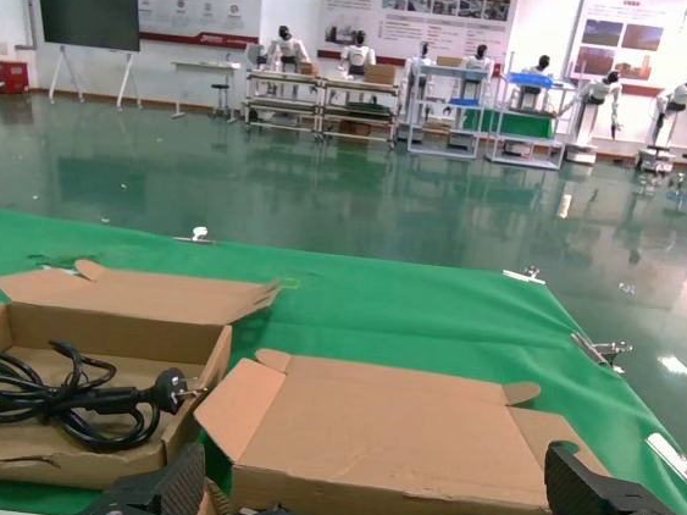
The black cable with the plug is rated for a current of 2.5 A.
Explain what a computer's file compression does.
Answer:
It encodes data so that a file takes up less storage space.
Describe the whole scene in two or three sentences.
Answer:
Open cardboard boxes sit on a green cloth in the foreground, and one of them contains a coiled black cable with a plug. Beyond the cloth is a large room with a shiny green floor. Several robots with dark heads and pale bodies stand near racks along the far wall, which has posters on it.
Guess how far the spot at [419, 133] is from the lens.
Answer:
6.35 meters
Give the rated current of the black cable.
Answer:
2.5 A
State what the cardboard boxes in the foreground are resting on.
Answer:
The cardboard boxes are on a green cloth.
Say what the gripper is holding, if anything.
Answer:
Nothing that can be seen.
what is distance of the lid located at [381, 447] to the camera
Answer:
0.38 meters
